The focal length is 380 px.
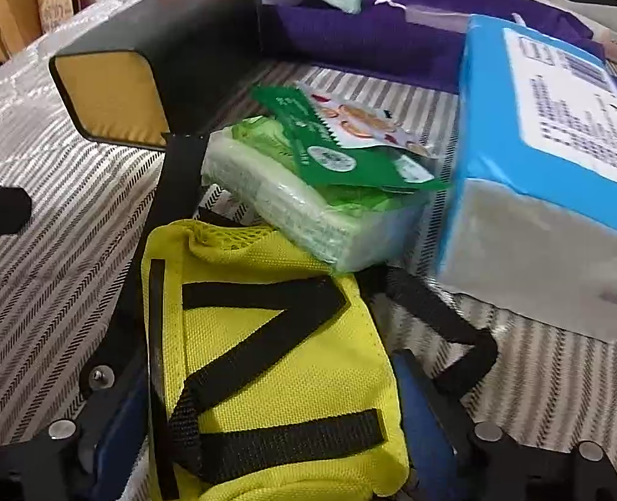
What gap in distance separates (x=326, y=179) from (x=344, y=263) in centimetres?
2.6

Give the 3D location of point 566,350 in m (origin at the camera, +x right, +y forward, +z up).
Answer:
(0.102, 0.122, -0.038)

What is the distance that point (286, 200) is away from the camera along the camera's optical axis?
0.391 feet

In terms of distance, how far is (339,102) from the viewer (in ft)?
0.573

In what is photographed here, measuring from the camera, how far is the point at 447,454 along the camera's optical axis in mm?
69

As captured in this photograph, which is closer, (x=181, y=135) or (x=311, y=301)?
(x=311, y=301)

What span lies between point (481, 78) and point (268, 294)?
4.47 inches

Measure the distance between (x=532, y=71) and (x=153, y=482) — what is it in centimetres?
20.0

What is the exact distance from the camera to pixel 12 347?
125mm

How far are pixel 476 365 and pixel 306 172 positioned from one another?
3.08 inches

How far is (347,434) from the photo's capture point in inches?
3.79

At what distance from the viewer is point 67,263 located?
0.493 feet

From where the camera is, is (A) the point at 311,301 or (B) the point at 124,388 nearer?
(B) the point at 124,388

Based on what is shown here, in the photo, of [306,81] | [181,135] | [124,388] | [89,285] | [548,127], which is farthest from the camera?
[306,81]

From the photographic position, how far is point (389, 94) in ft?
0.721

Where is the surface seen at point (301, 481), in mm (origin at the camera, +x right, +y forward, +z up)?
(-1, 83, -58)

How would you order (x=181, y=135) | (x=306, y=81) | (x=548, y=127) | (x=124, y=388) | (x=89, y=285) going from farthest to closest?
1. (x=306, y=81)
2. (x=181, y=135)
3. (x=89, y=285)
4. (x=548, y=127)
5. (x=124, y=388)

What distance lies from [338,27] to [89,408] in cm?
23.9

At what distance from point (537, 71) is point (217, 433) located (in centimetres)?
18.0

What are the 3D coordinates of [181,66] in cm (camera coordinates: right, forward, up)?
(-6.1, 16.6, 9.1)

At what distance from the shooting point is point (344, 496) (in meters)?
0.084

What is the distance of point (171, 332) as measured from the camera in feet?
0.345

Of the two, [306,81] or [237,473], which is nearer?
[237,473]
